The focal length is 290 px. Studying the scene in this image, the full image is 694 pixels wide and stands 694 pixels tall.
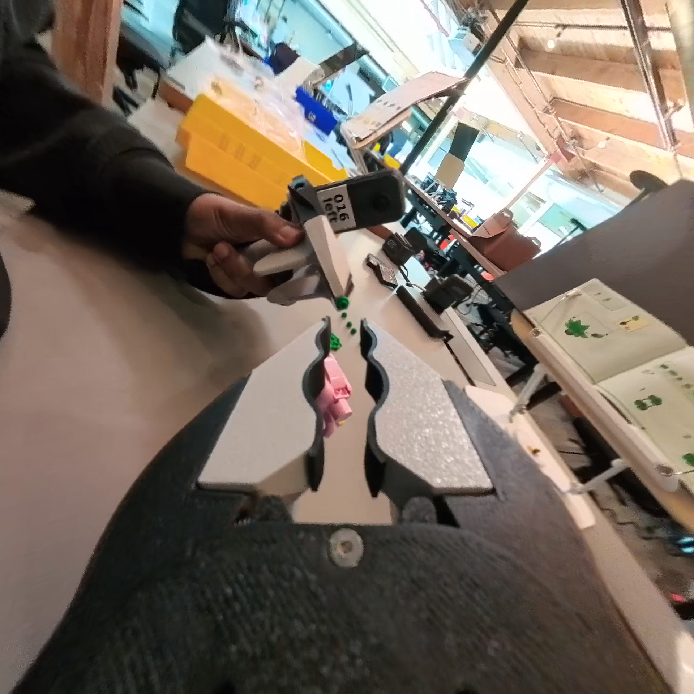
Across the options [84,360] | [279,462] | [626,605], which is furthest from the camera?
[626,605]

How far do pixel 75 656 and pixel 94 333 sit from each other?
0.696 feet

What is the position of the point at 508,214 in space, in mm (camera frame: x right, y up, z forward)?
(1182, 971, 2128)

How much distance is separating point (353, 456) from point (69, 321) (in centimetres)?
23.0

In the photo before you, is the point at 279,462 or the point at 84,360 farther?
the point at 84,360

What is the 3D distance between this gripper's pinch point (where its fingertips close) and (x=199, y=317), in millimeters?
170

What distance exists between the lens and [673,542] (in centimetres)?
260.4

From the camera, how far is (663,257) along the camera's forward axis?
379 mm

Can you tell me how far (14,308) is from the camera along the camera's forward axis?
0.179 metres

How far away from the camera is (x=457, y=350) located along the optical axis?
598mm

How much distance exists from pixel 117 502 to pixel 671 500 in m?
0.445

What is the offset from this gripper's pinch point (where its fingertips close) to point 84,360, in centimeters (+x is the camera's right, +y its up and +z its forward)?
(-16.5, -2.3, 3.0)

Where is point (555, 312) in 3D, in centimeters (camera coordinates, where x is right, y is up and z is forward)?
(29.7, 4.9, 41.6)

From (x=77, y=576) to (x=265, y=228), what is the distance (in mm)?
209

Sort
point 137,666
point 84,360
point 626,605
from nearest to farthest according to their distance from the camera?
1. point 137,666
2. point 84,360
3. point 626,605

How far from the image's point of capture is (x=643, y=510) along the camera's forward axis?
1.576m

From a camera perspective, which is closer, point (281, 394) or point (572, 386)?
point (281, 394)

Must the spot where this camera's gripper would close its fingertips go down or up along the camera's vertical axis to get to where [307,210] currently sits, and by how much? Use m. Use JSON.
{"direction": "up", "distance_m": 0.078}

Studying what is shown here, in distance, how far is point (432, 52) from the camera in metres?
4.834

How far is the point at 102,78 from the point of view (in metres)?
1.291

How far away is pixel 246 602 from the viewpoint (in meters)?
0.044

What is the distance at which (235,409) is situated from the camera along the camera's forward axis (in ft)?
0.270

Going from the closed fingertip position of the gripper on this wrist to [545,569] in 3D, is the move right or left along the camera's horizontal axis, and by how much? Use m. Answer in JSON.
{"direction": "right", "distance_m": 0.035}

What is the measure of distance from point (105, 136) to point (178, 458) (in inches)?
12.06

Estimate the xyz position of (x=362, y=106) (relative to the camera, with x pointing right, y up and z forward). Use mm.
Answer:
(252, 3865, 4671)

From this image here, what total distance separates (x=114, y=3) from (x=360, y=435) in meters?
1.966

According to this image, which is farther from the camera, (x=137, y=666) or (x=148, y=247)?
(x=148, y=247)
